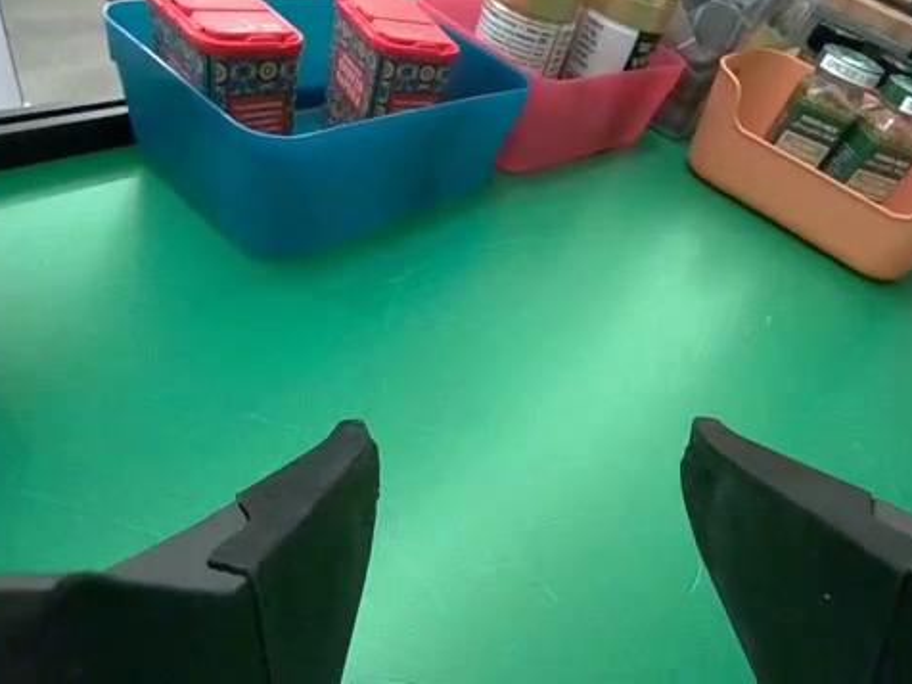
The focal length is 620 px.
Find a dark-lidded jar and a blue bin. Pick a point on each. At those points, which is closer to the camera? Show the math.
Dark-lidded jar: at (813, 121), depth ~ 45.5 cm
Blue bin: at (297, 192), depth ~ 26.9 cm
Comparison: 26.9 < 45.5
Closer: blue bin
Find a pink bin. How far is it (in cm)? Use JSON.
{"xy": [587, 115], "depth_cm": 41.8}
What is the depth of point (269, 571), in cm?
6.2
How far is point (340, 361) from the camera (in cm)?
25.8
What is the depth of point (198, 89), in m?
0.266
